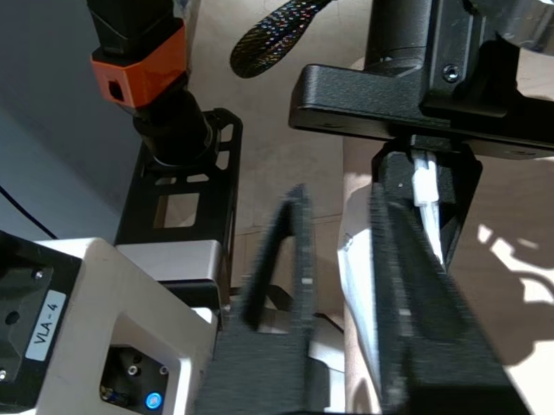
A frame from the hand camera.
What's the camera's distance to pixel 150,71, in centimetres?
48.0 cm, roughly.

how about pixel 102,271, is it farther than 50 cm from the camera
no

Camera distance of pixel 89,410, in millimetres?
It's 307 mm away.

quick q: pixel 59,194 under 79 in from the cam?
yes

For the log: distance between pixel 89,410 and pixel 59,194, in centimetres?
Close to 94.4 cm.

